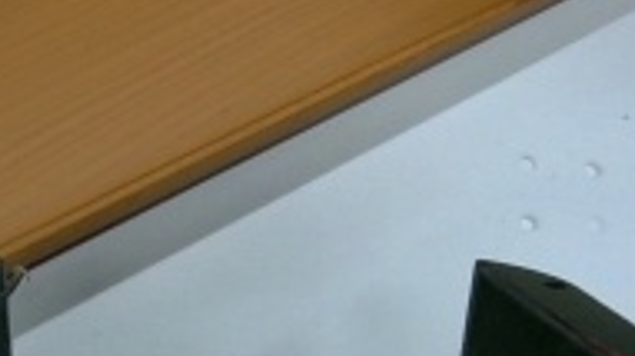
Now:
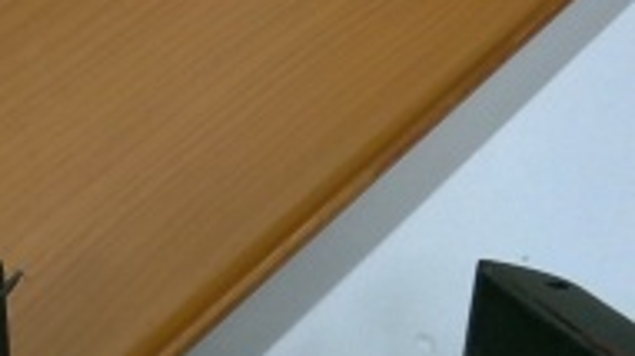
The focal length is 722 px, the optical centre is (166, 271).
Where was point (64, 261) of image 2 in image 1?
[229, 37]
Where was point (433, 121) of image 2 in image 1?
out of view
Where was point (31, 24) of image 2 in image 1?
out of view
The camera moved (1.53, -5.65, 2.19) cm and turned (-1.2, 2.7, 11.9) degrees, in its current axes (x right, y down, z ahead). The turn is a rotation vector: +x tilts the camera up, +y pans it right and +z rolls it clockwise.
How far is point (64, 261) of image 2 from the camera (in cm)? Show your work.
Match in image 1: (229, 37)
Lens distortion: small
Without the rotation = (229, 37) rotated by (1.2, -2.7, -11.9) degrees = (144, 16)
Disparity in y = 16 - 261 = -245 px
Pixels from centre = 16 - 271 = -255 px
Depth = (focal length * move down - pixels from centre * move ahead) / disparity = (722 * (-5.65) - (-255) * 2.19) / (-245) = (-4079.3 - (-558.45)) / (-245) = -3520.85 / (-245) = 14.4 cm
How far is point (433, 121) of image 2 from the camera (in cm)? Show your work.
Match in image 1: out of view, so can't triangulate
Depth: about 15.3 cm
